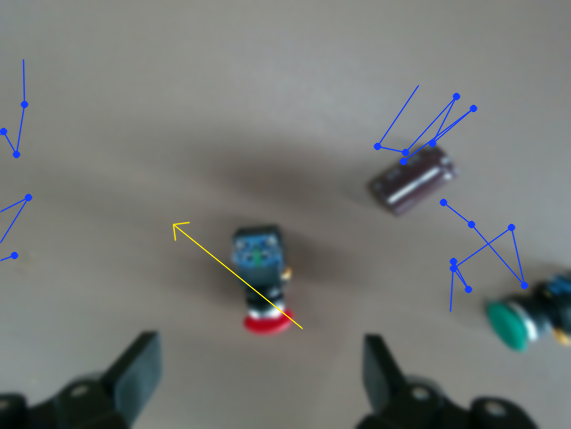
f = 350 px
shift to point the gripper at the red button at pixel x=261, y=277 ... left 7 mm, up 4 mm
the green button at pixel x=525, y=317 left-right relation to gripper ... right
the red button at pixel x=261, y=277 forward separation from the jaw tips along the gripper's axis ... 92 mm
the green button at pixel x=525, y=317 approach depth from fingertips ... 91 mm
